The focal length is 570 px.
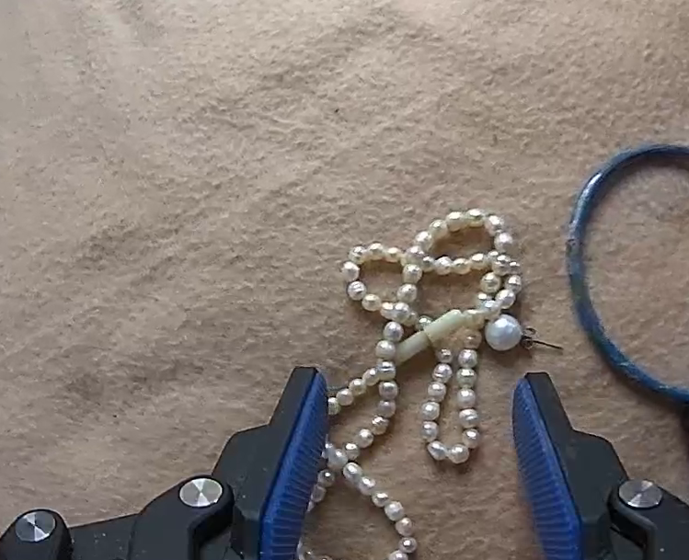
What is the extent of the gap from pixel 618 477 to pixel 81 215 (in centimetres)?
14.4

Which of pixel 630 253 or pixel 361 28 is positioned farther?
pixel 361 28

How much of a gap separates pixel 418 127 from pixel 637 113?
63 mm

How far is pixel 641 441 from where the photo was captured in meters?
0.12

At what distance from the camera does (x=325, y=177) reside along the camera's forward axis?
14.2 cm

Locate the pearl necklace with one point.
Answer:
[389, 370]

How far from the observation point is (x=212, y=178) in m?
0.14

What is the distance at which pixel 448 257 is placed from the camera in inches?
5.24

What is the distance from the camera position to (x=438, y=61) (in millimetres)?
148

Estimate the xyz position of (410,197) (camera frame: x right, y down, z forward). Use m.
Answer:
(0.016, -0.020, 0.138)

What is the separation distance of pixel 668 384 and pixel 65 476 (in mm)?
152

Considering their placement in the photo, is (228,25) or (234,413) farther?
(228,25)

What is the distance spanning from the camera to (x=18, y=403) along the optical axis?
13.4 centimetres

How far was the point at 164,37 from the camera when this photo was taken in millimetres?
161

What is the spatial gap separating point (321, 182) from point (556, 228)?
6.0 centimetres

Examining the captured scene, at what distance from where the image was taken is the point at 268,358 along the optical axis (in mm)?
132

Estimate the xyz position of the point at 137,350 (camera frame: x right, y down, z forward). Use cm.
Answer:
(-5.2, 1.8, 13.5)
